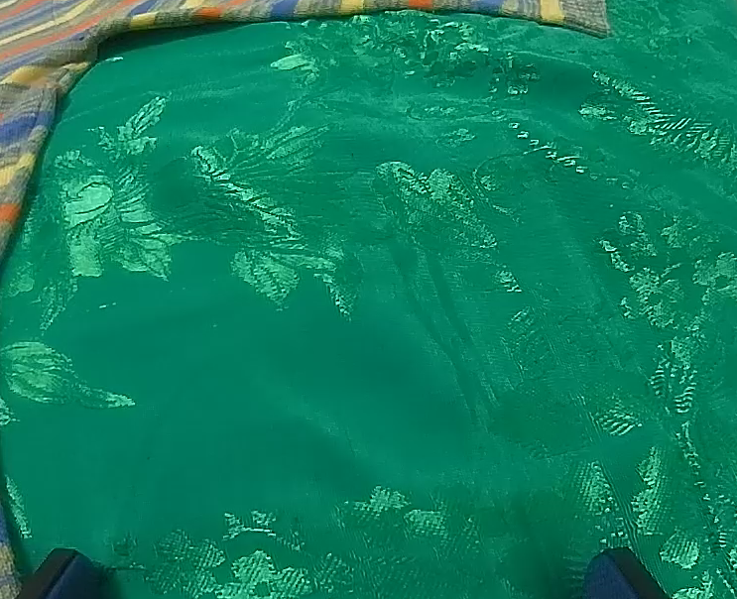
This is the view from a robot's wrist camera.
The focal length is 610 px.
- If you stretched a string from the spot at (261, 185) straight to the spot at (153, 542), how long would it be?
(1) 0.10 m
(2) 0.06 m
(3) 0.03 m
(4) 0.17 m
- 1
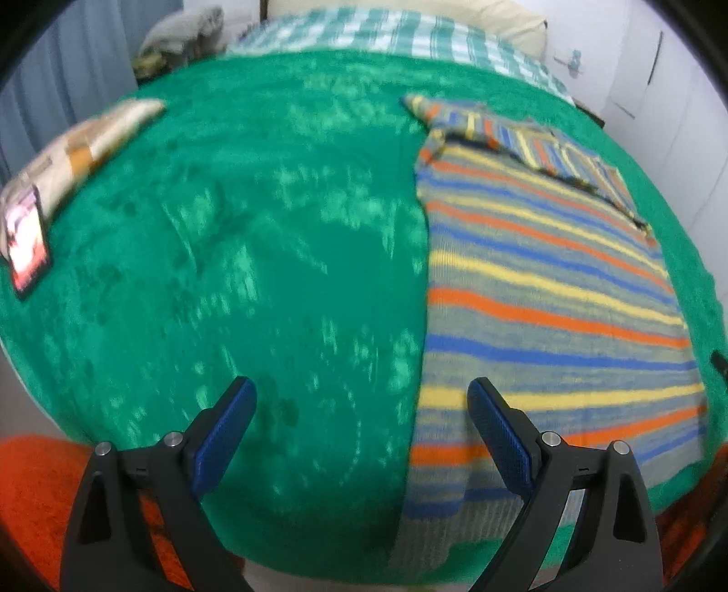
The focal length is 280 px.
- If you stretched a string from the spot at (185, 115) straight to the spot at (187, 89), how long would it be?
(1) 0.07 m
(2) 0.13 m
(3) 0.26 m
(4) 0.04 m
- 3
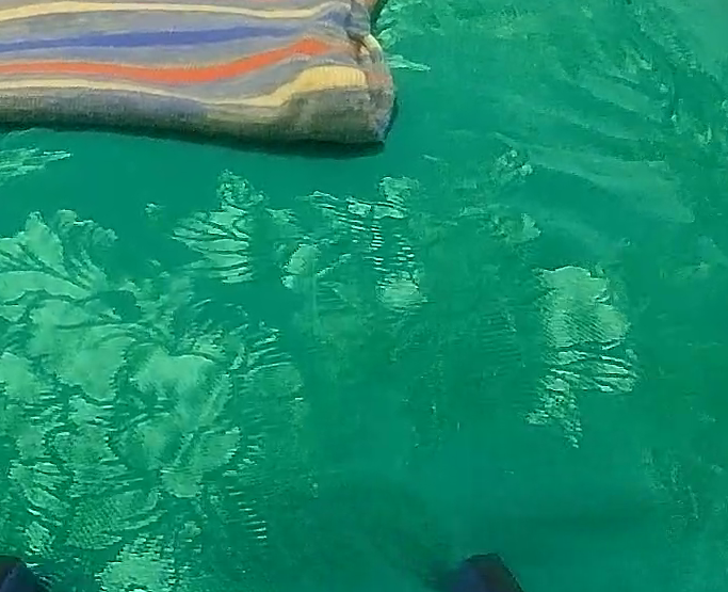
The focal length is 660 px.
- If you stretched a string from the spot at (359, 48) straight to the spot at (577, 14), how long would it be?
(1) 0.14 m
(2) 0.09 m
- 1
